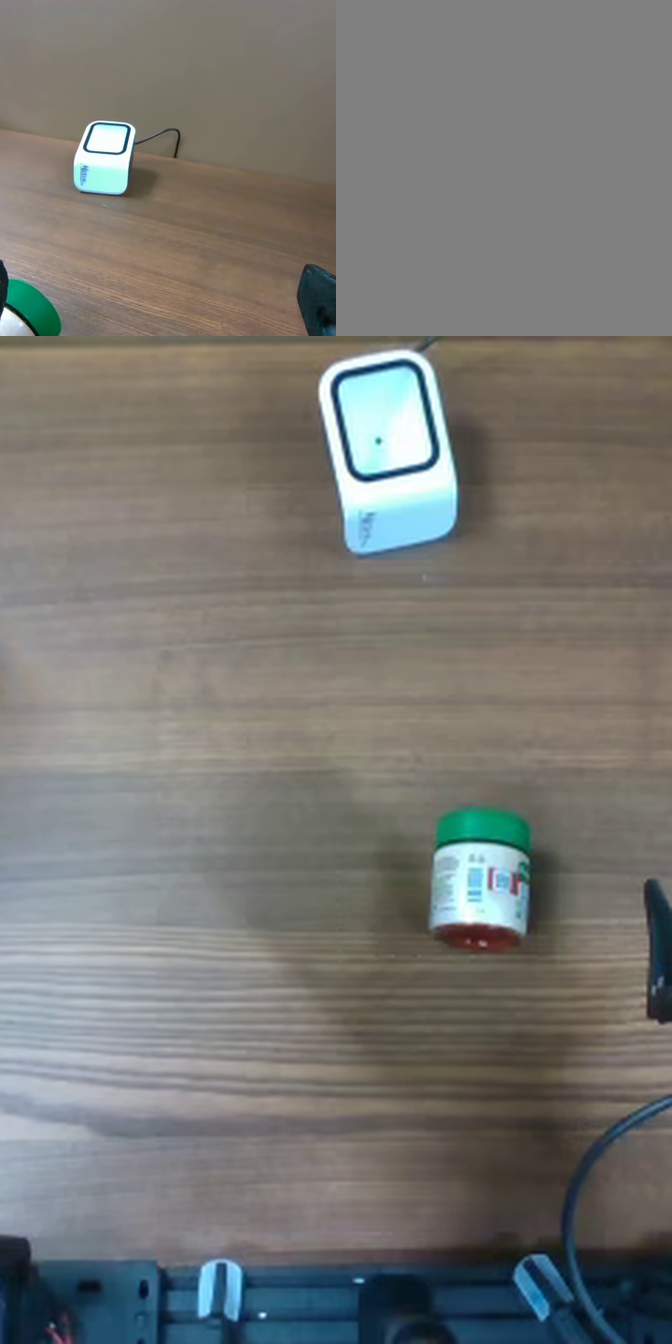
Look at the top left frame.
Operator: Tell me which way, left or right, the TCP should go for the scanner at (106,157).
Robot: left
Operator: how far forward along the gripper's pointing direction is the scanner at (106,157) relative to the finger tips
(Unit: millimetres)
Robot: 375 millimetres
